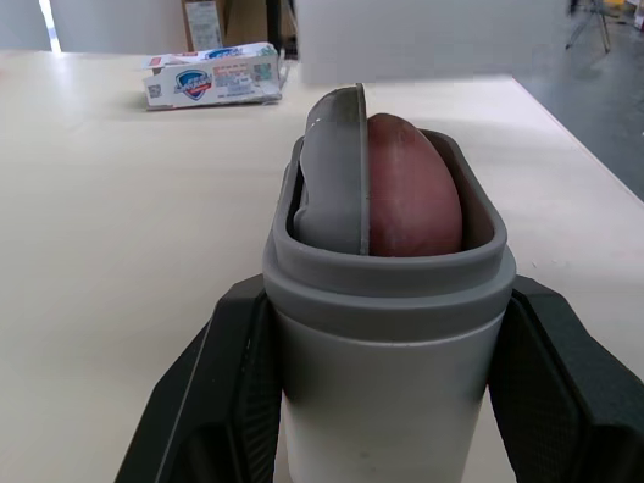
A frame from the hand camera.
A tray lid slides in from the camera's right side. Which is hidden last: the soap pack or the soap bar? the soap pack
If the camera's near clipping plane were pushed steadily outward, which of the soap pack or the soap bar would get clipped first? the soap bar
To switch this shot from landscape to portrait, suppose you rotate it a quarter turn to the right, clockwise. Would the soap bar then sit above or below the soap pack? below
